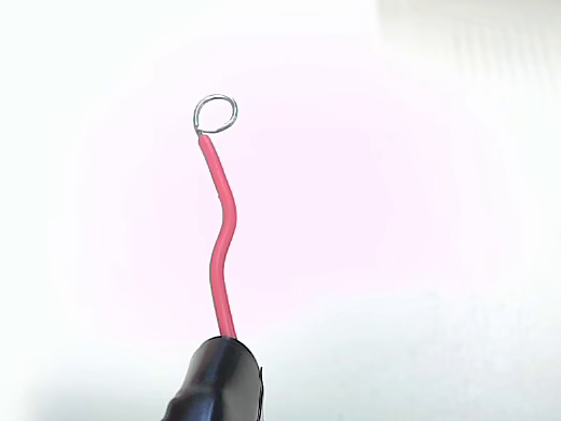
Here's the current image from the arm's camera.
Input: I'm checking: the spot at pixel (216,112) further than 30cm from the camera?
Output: no
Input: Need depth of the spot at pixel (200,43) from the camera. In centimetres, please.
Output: 24.7cm
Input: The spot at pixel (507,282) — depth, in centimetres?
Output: 20.2cm
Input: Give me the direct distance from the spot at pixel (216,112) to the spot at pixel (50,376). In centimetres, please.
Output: 9.8cm
